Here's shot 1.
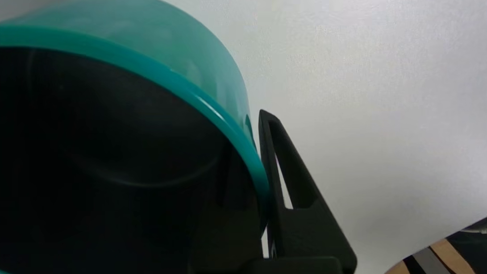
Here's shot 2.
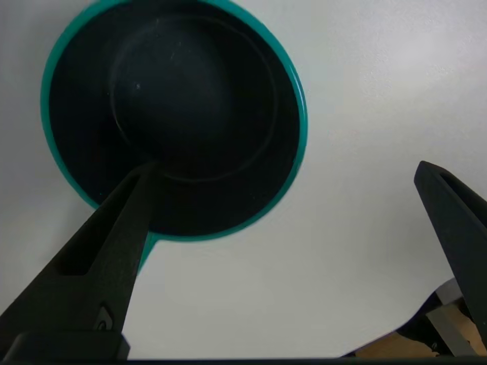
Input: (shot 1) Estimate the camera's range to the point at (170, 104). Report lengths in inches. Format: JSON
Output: {"result_in": 6}
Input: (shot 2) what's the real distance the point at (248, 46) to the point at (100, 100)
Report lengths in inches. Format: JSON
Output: {"result_in": 4}
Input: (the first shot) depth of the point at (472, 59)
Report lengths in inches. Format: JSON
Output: {"result_in": 6}
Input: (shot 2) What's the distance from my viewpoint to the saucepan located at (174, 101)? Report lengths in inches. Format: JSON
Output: {"result_in": 8}
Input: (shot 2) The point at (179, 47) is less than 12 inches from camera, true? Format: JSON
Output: {"result": true}
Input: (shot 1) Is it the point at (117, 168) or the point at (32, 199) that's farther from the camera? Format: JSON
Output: {"result": "point at (117, 168)"}
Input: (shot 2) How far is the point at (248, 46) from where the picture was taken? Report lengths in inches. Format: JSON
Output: {"result_in": 8}
